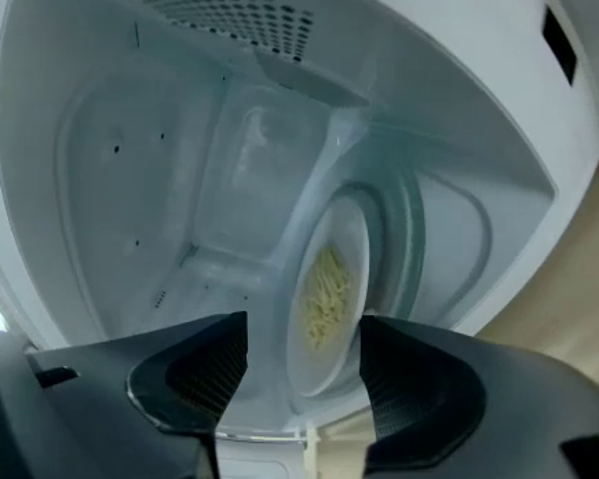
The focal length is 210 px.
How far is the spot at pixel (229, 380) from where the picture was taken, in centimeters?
around 8.7 cm
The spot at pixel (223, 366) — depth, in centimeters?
around 8.2 cm
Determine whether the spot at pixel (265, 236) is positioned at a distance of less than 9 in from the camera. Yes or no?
no
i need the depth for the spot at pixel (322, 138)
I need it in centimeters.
around 26.4 cm
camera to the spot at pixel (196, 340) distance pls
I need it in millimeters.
around 66 mm
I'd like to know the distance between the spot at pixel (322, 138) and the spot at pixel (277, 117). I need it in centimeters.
around 6.9 cm
